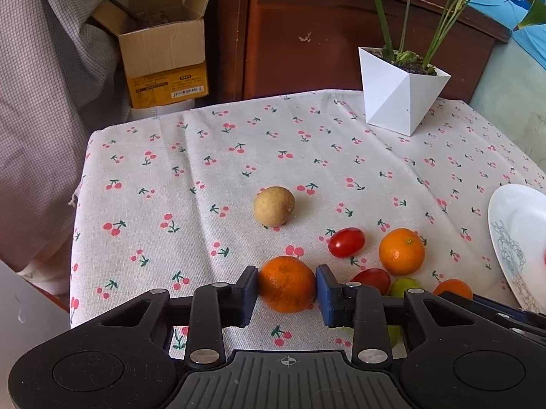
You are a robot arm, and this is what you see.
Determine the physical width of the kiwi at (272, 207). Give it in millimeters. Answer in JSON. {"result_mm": 25}
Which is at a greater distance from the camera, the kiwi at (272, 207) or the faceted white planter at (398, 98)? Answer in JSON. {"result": "faceted white planter"}
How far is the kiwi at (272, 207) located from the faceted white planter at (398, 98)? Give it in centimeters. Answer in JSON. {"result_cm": 20}
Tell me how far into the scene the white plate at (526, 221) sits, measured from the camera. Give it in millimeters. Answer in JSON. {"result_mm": 234}
